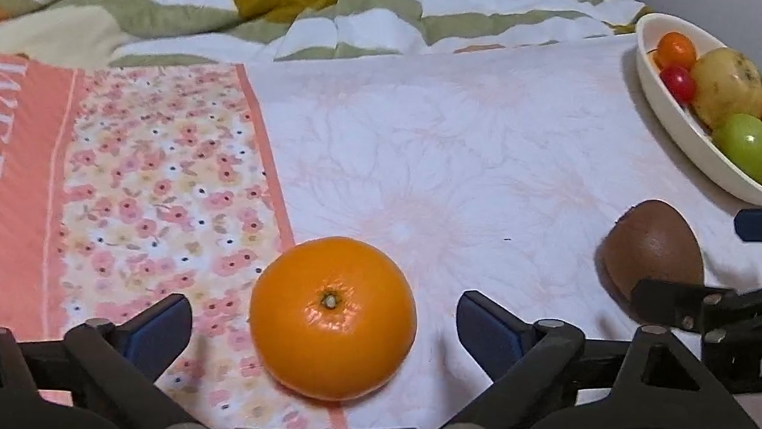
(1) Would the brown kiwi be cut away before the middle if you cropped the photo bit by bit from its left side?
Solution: No.
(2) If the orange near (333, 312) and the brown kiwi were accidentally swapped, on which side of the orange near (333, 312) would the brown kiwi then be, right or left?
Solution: Left.
